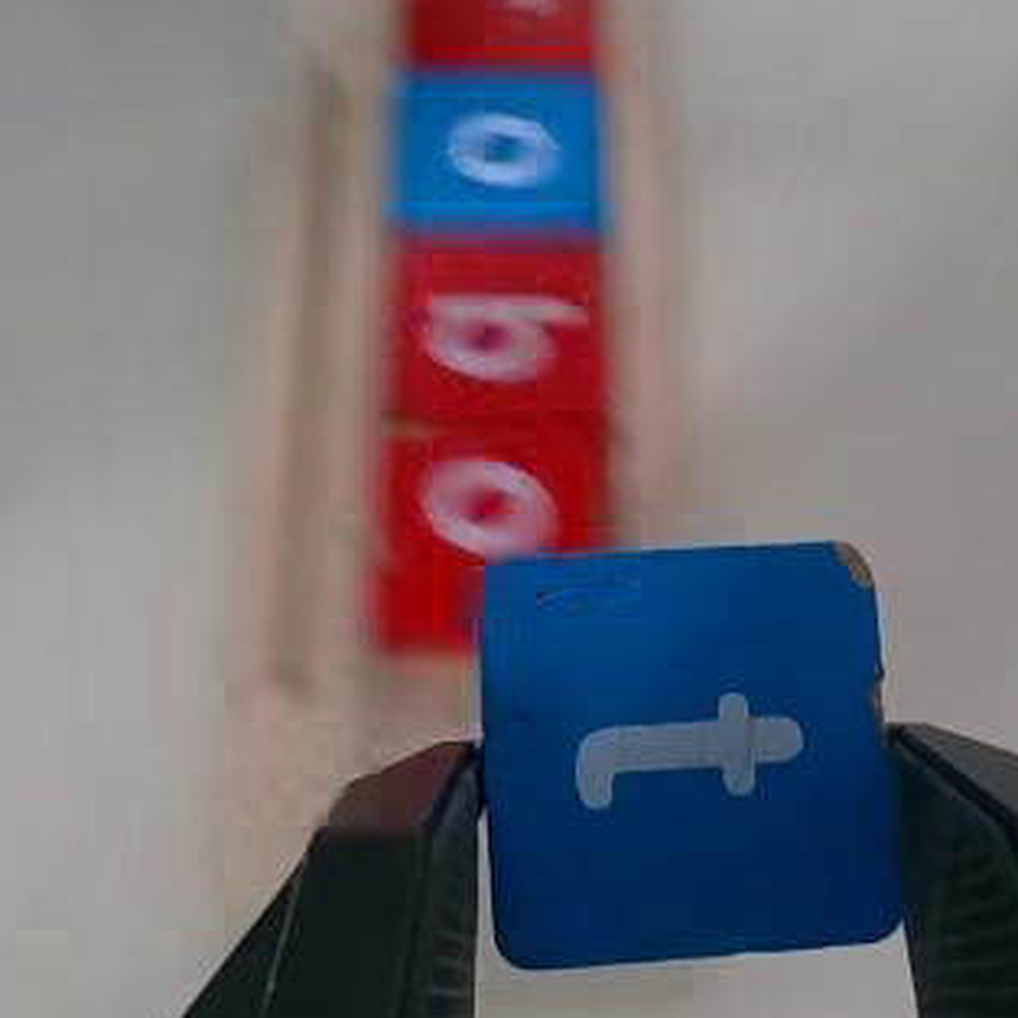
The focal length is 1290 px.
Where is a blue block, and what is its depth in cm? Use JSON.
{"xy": [687, 775], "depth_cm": 9.9}
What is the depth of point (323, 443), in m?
0.186
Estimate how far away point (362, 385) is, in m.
0.189
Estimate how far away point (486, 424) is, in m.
0.188
